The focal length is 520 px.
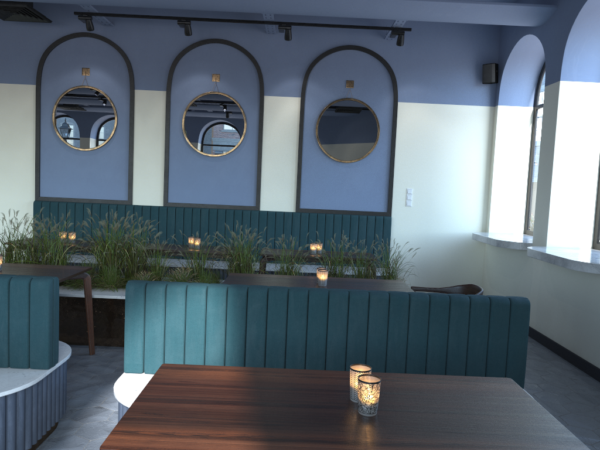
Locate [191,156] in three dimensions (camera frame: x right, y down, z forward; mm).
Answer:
(-1457, -923, 6966)

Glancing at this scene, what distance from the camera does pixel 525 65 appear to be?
6650 mm

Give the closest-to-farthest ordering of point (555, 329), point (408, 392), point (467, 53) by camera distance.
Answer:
point (408, 392), point (555, 329), point (467, 53)

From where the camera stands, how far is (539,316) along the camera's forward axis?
543 cm

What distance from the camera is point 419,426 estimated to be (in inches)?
65.9

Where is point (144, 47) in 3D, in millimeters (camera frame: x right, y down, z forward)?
(-2052, -2338, 6854)

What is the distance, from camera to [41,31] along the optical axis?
22.4ft

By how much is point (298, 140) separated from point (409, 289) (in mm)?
3502

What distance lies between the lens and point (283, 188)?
276 inches

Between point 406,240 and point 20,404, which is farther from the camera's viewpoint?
point 406,240

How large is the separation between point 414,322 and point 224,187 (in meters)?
4.61

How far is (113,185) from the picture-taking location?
699 centimetres

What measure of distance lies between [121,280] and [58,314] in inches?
83.8

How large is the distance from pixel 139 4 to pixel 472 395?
532cm

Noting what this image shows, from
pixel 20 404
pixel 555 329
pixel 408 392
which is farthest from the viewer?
pixel 555 329

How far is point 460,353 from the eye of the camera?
283 centimetres

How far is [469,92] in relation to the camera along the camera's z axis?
6930 millimetres

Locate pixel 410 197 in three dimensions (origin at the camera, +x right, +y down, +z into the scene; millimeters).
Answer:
(1493, -368, 7022)

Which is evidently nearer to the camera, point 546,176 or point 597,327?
point 597,327

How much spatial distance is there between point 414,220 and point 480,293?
10.6 ft

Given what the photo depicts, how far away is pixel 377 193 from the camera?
702cm

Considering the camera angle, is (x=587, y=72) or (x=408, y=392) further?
(x=587, y=72)

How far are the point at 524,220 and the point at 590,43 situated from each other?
2520 millimetres
